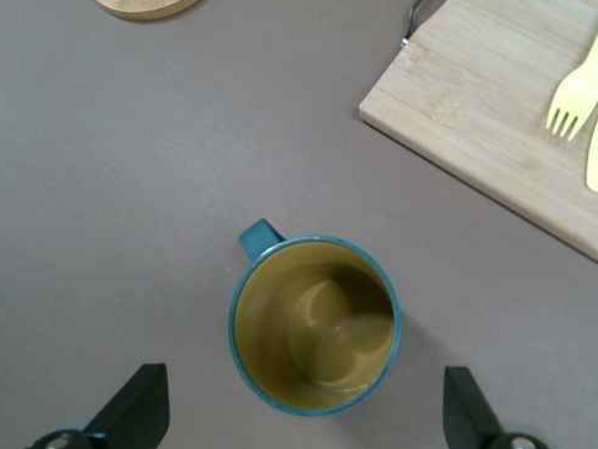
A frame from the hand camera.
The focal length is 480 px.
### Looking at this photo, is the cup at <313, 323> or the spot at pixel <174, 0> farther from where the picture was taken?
the spot at pixel <174, 0>

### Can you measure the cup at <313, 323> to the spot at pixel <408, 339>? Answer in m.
0.062m

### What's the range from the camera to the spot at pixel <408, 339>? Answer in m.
0.302m

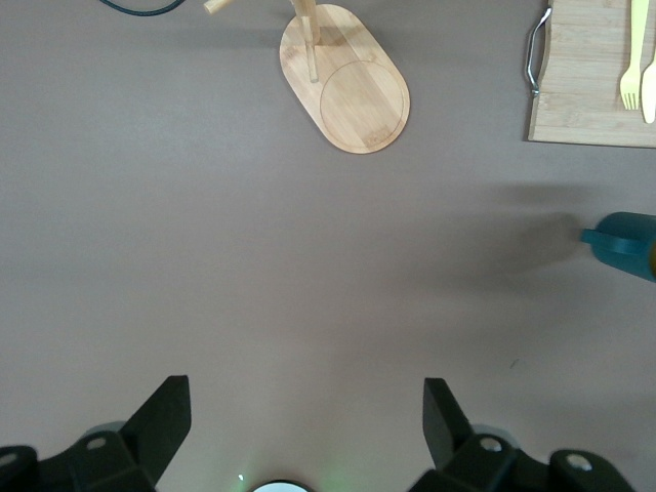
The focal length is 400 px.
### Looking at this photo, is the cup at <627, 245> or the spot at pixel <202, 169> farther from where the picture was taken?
the spot at pixel <202, 169>

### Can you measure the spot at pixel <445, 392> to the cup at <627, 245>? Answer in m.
0.510m

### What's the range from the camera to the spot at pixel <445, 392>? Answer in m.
0.138m

